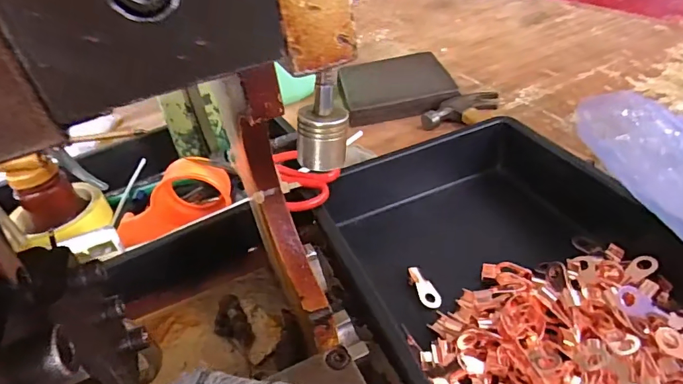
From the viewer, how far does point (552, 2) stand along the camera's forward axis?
972mm

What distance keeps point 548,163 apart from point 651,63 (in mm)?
378

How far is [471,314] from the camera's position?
0.361m

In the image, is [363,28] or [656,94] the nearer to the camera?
[656,94]

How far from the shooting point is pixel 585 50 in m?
0.754

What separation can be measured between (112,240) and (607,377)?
15.37 inches

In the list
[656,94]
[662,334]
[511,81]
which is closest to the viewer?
[662,334]

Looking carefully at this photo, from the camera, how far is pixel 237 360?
352 mm

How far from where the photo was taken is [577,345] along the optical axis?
1.033 feet

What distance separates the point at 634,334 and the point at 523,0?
2.986 feet

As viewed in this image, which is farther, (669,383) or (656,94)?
(656,94)

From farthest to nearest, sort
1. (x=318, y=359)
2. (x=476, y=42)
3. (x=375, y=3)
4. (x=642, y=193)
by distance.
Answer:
(x=375, y=3), (x=476, y=42), (x=642, y=193), (x=318, y=359)

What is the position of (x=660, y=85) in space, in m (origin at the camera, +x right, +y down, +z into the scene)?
(0.444, -0.148, 0.627)

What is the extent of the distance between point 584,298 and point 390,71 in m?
0.483

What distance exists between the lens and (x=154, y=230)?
0.459 meters

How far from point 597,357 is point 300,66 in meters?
0.306

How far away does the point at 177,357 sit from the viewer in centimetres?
36.1

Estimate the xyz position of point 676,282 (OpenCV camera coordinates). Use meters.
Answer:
(0.265, 0.071, 0.356)

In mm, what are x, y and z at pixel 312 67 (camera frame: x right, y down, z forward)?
(-6, -27, 97)

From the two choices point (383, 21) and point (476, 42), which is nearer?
point (476, 42)

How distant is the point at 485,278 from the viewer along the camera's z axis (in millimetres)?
392

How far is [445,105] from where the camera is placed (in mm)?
626

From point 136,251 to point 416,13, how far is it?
0.869 m
